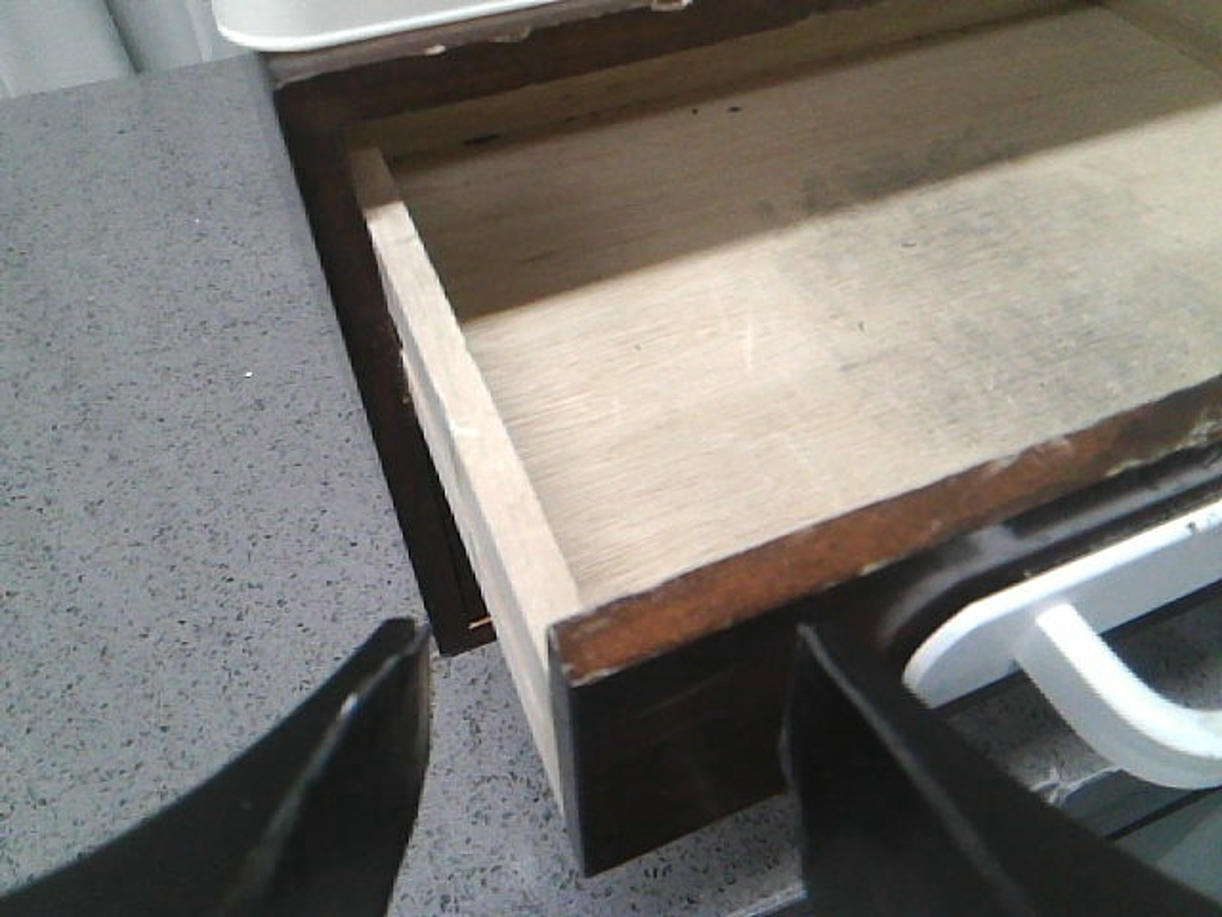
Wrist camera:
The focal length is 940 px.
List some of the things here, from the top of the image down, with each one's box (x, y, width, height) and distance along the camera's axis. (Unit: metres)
- brown wooden drawer box: [271, 0, 951, 871]; 0.251 m
- white plastic handle: [1014, 604, 208, 185]; 0.126 m

